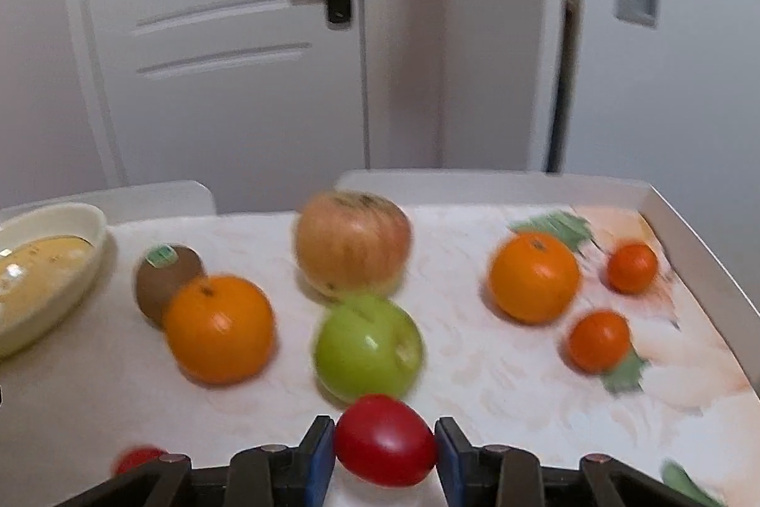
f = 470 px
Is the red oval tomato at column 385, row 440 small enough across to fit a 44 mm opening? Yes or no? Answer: Yes
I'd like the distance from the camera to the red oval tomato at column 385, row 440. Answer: 129 mm
